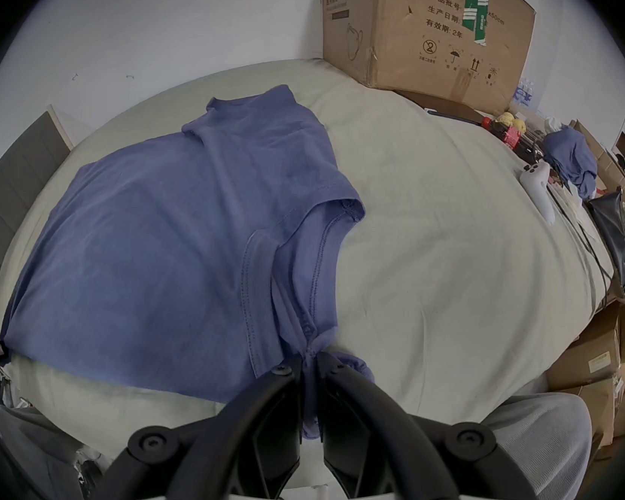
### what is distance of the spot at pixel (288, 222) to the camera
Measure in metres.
The spot at pixel (288, 222) sits about 0.169m away.

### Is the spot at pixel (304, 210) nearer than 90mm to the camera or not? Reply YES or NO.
NO

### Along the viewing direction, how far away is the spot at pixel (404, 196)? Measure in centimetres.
19.5cm from the camera.

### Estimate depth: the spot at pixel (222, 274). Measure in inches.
That's 6.1in.

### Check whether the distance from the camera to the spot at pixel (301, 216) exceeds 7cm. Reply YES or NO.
YES

